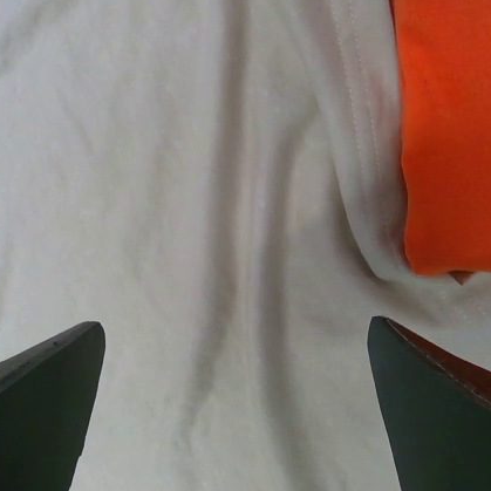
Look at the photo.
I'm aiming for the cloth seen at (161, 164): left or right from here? Left.
